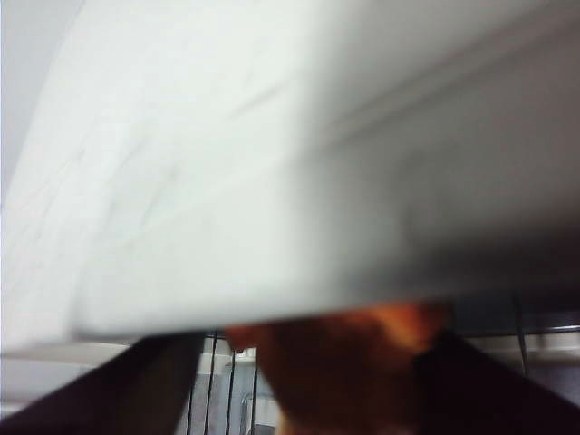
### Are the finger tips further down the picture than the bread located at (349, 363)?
no

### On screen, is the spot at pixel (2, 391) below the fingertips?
yes

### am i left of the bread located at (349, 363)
yes

